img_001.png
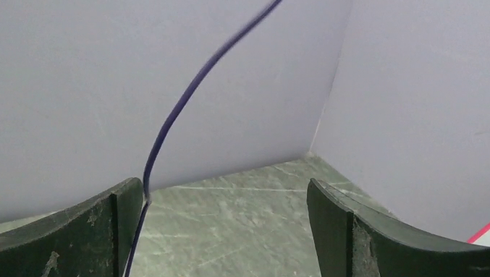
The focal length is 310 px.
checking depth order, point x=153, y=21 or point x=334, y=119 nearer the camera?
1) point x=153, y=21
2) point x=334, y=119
1
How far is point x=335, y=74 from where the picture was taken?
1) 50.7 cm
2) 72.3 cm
2
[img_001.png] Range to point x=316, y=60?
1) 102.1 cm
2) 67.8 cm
2
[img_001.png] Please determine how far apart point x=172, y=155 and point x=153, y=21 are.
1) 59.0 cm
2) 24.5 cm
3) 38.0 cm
2
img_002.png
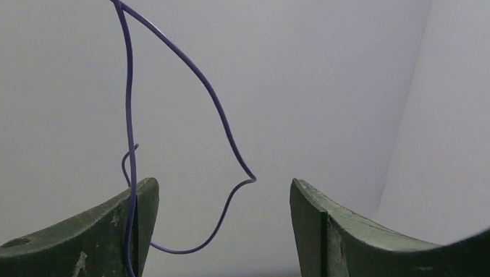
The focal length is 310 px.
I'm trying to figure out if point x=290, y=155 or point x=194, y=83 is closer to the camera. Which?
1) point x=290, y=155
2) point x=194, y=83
2
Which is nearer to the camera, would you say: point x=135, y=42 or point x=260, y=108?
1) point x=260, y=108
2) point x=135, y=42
2
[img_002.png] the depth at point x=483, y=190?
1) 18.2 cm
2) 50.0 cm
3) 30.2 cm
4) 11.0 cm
2
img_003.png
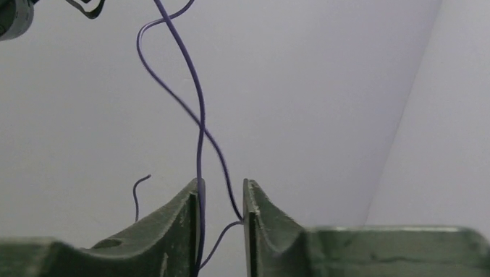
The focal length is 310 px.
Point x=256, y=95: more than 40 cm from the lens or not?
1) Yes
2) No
1
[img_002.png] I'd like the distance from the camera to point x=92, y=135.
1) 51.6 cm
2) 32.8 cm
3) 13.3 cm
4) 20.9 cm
1
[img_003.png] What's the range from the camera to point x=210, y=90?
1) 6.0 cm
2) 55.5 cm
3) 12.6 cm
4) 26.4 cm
2
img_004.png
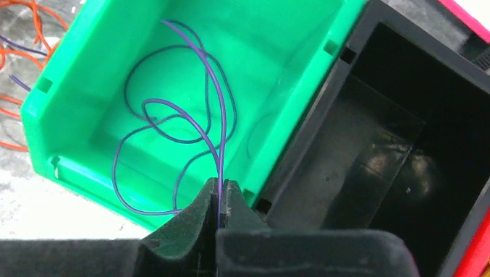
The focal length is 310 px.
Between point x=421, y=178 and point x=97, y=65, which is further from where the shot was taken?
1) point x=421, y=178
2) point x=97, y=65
1
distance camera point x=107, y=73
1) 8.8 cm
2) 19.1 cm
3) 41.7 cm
2
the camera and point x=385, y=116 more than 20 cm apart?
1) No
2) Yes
2
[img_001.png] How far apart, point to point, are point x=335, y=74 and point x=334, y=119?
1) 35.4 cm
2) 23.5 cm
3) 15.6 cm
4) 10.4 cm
4
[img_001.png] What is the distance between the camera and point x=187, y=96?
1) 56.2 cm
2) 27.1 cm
1
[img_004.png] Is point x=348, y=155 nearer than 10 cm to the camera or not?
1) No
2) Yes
1
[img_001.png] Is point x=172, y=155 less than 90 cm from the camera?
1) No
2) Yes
2
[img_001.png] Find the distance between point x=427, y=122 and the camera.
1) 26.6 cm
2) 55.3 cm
2
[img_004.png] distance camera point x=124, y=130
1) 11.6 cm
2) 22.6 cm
2
